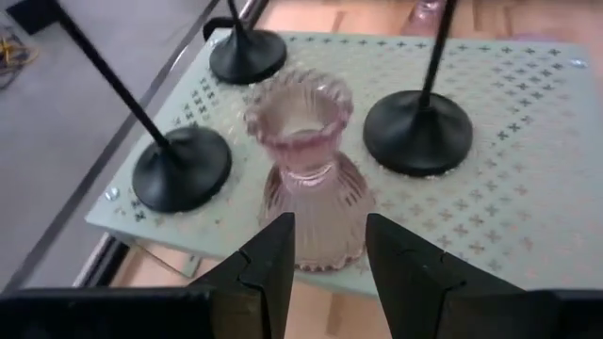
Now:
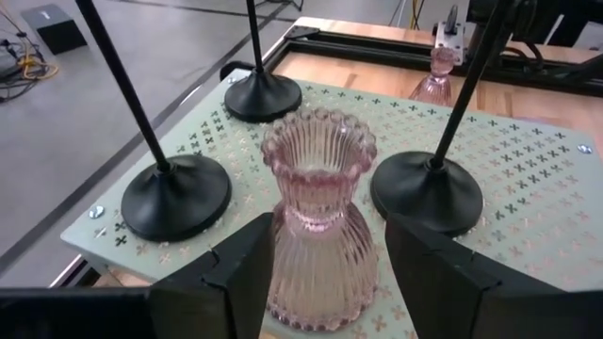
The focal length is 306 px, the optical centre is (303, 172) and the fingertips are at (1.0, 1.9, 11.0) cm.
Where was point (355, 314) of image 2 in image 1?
[358, 253]
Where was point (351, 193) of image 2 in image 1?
[336, 148]
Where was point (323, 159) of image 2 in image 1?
[305, 119]
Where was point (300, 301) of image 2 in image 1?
[306, 248]
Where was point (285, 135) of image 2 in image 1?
[266, 103]
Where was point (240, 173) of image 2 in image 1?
[237, 138]
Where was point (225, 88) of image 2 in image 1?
[209, 52]
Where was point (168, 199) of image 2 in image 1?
[173, 173]
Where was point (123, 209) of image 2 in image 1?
[135, 188]
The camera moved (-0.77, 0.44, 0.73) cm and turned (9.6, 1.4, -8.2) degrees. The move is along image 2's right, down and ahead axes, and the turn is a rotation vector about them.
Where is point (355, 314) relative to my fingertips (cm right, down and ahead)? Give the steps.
Same point in image 1: (358, 253)
Lens distortion: small
Corrected for the turn = (358, 253) rotated by (-9.6, -1.4, 8.2) degrees = (337, 318)
Shift in x = 337 - 355 = -18 px
Pixels from centre = 337 - 303 = 34 px
Depth = (focal length * move right - pixels from centre * move ahead) / shift = (306 * (-0.77) - 34 * 0.73) / (-18) = (-235.62 - 24.82) / (-18) = -260.44 / (-18) = 14.5 cm
Right of the camera = (x - centre x) * depth / focal length = (355 - 303) * 14.5 / 306 = 2.5 cm
Down from the camera = (y - centre y) * depth / focal length = (314 - 172) * 14.5 / 306 = 6.7 cm
Offset = (right, down, depth) - fingertips = (2.5, 6.7, 14.5) - (1.0, 1.9, 11.0) = (1.5, 4.8, 3.5) cm
Between the fingers? no
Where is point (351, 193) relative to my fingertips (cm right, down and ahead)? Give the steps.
Same point in image 1: (336, 148)
Lens distortion: small
Corrected for the turn = (336, 148) rotated by (-9.6, -1.4, 8.2) degrees = (328, 204)
Shift in x = 328 - 351 = -23 px
Pixels from centre = 328 - 303 = 25 px
Depth = (focal length * move right - pixels from centre * move ahead) / shift = (306 * (-0.77) - 25 * 0.73) / (-23) = (-235.62 - 18.25) / (-23) = -253.87 / (-23) = 11.0 cm
Right of the camera = (x - centre x) * depth / focal length = (351 - 303) * 11.0 / 306 = 1.7 cm
Down from the camera = (y - centre y) * depth / focal length = (193 - 172) * 11.0 / 306 = 0.8 cm
Offset = (right, down, depth) - fingertips = (1.7, 0.8, 11.0) - (1.0, 1.9, 11.0) = (0.7, -1.1, 0.0) cm
Between the fingers? maybe
